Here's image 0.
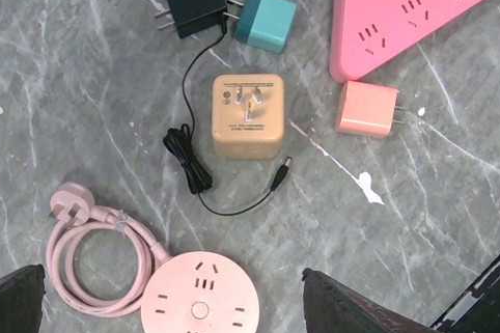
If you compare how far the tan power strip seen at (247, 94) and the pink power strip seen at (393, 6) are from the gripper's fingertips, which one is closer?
The tan power strip.
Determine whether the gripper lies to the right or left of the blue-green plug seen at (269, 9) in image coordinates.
Left.
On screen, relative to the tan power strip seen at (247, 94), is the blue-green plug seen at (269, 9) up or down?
Up.
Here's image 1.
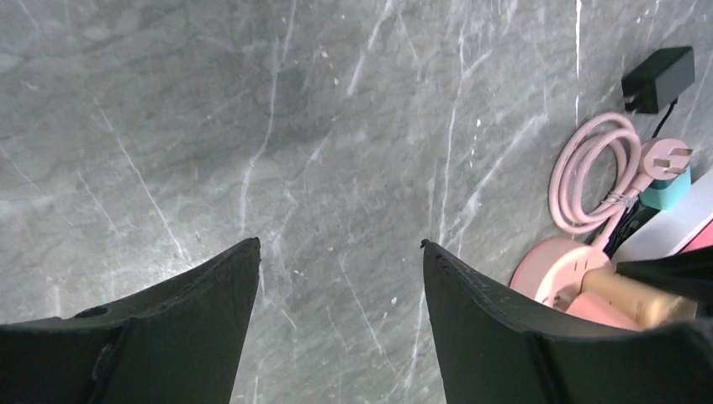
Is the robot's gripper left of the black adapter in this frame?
Yes.
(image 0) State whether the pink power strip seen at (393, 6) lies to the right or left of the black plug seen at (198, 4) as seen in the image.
Right.
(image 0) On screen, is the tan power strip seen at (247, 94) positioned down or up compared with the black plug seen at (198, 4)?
Down.
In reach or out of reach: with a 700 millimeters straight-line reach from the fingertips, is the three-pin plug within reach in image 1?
Yes.
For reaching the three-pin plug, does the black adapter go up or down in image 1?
Down.
